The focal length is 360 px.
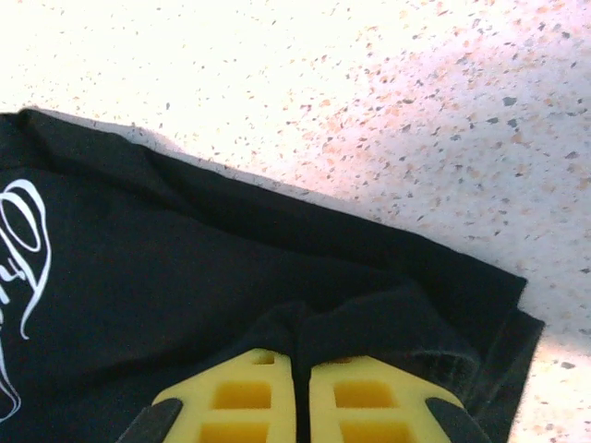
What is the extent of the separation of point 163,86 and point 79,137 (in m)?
0.063

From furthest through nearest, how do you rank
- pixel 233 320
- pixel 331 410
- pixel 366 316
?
1. pixel 233 320
2. pixel 366 316
3. pixel 331 410

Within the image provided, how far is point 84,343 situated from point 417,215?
0.569 ft

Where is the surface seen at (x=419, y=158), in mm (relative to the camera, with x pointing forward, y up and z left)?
(146, 27, -50)

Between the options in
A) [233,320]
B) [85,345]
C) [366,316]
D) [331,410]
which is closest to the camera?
[331,410]

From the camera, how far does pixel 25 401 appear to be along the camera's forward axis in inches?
7.66

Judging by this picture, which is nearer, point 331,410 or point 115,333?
point 331,410

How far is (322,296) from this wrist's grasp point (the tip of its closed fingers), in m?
0.056

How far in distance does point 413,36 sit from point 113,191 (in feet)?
0.550

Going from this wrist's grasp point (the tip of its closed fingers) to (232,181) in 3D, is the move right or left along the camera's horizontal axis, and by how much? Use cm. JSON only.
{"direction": "left", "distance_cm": 3.3}

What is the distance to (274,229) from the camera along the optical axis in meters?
0.166

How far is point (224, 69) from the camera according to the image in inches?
7.52

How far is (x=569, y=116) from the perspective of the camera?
0.417 feet

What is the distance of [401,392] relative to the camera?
6.5 centimetres

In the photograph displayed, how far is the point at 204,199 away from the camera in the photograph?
0.596 feet

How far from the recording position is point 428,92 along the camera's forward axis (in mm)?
148

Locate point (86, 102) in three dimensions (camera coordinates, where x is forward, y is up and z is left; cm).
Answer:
(23.3, 8.0, 13.7)

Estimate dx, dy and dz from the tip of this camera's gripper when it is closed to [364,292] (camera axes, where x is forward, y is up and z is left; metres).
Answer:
(0.048, 0.008, -0.025)

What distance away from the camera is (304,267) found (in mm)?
152

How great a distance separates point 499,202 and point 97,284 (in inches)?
7.37

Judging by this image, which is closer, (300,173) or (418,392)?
(418,392)

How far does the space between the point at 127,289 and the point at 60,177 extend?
0.079 m

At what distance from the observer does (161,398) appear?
0.064 m

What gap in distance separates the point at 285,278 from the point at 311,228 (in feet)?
0.080

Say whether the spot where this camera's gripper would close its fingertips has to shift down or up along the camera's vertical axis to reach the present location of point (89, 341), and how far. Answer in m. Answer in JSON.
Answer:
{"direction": "down", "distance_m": 0.024}

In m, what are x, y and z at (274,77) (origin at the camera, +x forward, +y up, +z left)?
(0.178, 0.073, 0.011)

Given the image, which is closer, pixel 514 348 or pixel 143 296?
pixel 514 348
